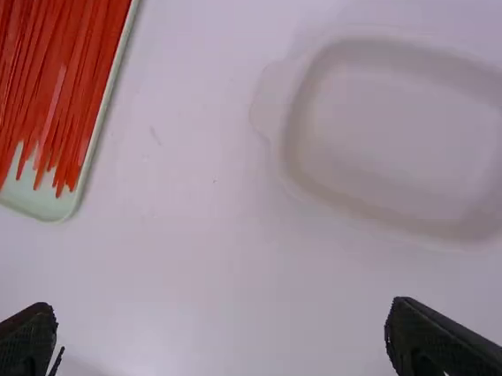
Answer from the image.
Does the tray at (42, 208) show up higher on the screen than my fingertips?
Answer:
Yes.
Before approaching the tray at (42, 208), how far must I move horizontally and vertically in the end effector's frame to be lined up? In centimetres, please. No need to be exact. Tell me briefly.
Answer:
It's 18 cm to the left and 10 cm down.
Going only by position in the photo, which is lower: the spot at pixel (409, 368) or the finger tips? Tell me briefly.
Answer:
In the photo, the spot at pixel (409, 368) appears lower than the finger tips.
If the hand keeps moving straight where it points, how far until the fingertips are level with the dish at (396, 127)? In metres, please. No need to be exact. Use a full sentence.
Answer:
Only counting the approach direction, the dish at (396, 127) is forward of the fingertip plane by 0.21 m.
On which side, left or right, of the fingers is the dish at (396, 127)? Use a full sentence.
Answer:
To center on the dish at (396, 127), the arm must translate right.
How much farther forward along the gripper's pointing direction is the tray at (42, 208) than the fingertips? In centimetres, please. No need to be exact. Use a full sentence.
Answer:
Ignoring sideways offset, the tray at (42, 208) is ahead of the fingertips along the gripper's pointing direction by 24 cm.
